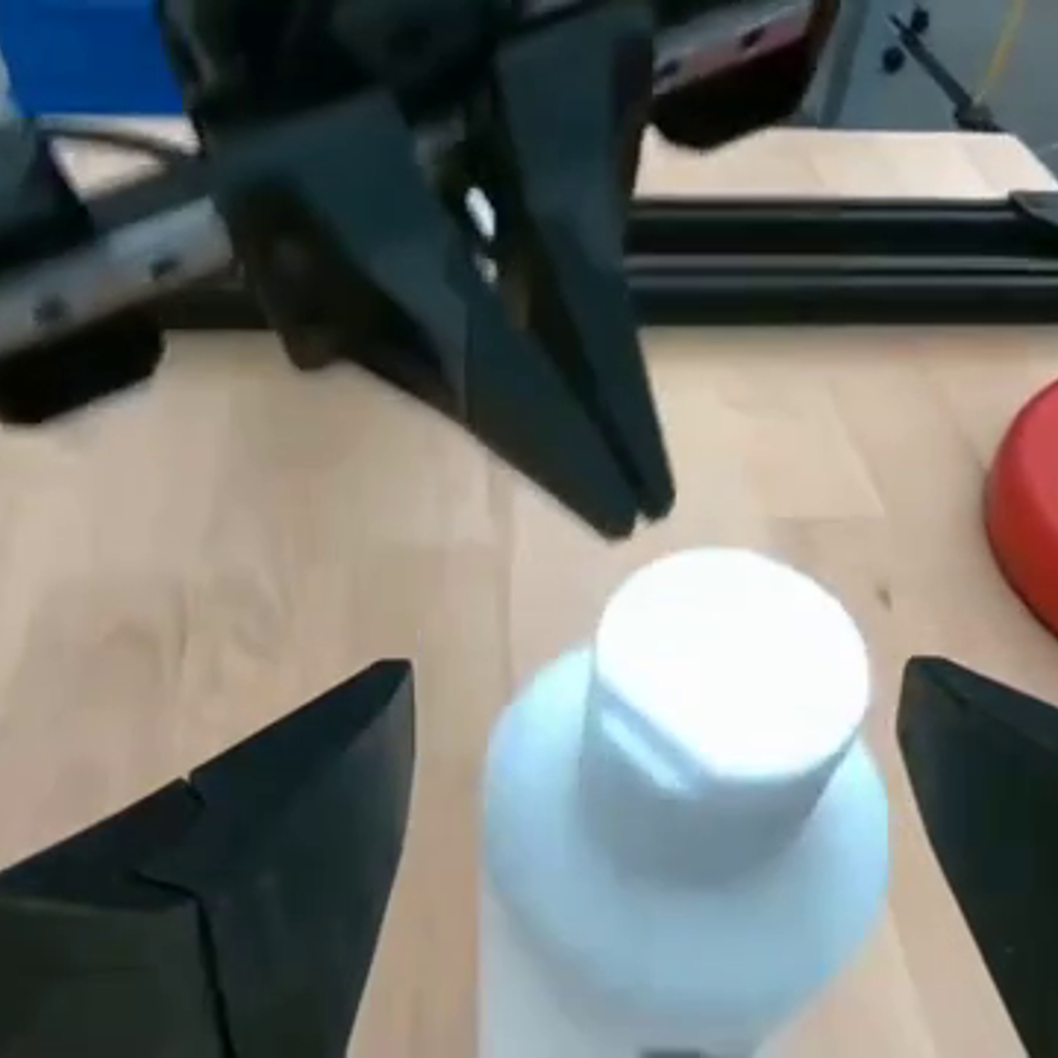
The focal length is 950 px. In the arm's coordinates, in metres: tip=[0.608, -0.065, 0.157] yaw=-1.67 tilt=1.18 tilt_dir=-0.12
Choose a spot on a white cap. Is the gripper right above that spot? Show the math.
White cap: at (727, 683)
Spot straight below the gripper: (654, 693)
Gap right in the image ~ 0.004 m
Gap up in the image ~ -0.012 m
Image right, in the arm's axes = (cos(yaw), sin(yaw)) = (cos(-1.67), sin(-1.67)) = (-0.099, -0.995)
Image up, in the arm's axes = (-sin(yaw), cos(yaw)) = (0.995, -0.099)
Move = gap right * image right + gap up * image up = 0.004 * (-0.099, -0.995) + (-0.012) * (0.995, -0.099) = (-0.012, -0.003) m
Goal = tip + move = (0.608, -0.065) + (-0.012, -0.003) = (0.596, -0.068) m
Distance to move = sqrt((-0.012)**2 + (-0.003)**2) = 0.012 m
Lined up (within 0.02 m)? 0.012 < 0.02, so yes
